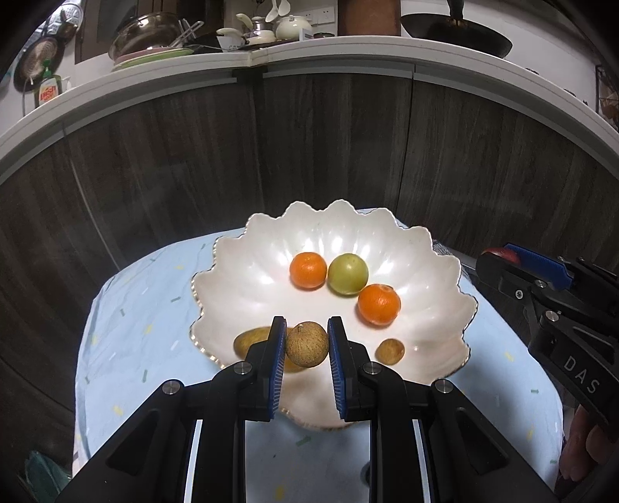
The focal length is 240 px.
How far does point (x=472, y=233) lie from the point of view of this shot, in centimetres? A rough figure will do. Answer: 37 centimetres
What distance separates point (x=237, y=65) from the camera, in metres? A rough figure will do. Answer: 0.38 metres
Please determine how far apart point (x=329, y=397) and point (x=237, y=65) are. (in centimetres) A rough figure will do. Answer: 62 centimetres
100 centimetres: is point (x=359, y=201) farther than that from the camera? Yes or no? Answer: No
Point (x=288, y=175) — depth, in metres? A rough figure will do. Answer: 0.58 metres
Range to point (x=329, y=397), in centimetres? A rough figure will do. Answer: 19 centimetres
